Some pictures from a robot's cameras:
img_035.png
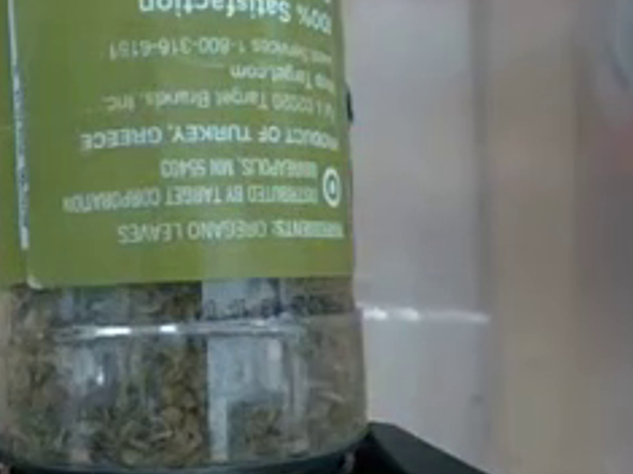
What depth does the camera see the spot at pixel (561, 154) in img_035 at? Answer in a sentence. I'd estimate 24 cm.
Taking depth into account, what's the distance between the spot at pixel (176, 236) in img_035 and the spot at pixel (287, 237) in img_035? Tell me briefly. Estimated: 1 cm.
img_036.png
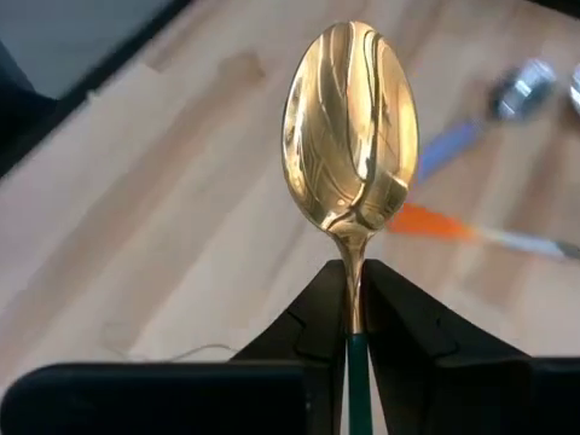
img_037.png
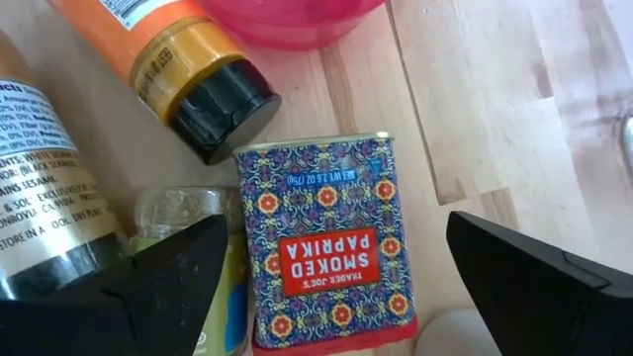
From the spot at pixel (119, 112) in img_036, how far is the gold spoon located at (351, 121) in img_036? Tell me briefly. Looks like 25 cm.
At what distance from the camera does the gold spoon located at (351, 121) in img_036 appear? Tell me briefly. Around 10 cm.
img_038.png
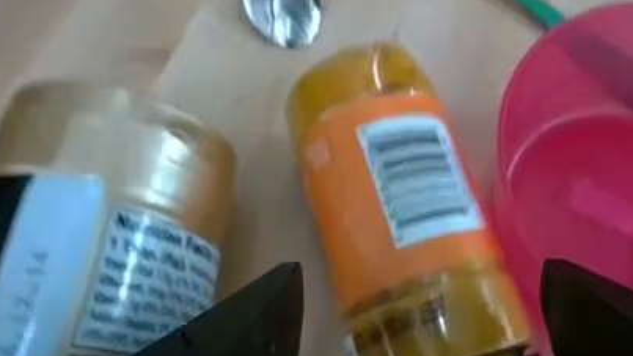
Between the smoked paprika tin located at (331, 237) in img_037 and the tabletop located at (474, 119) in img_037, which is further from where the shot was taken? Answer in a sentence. That's the tabletop.
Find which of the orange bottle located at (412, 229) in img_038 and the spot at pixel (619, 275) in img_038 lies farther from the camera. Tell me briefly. The spot at pixel (619, 275) in img_038, by depth.
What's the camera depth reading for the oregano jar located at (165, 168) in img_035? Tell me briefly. Approximately 9 cm.
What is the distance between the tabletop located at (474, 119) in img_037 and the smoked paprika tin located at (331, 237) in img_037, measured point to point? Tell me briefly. ~12 cm
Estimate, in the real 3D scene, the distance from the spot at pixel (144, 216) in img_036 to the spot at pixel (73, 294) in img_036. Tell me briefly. Roughly 6 cm in a straight line.
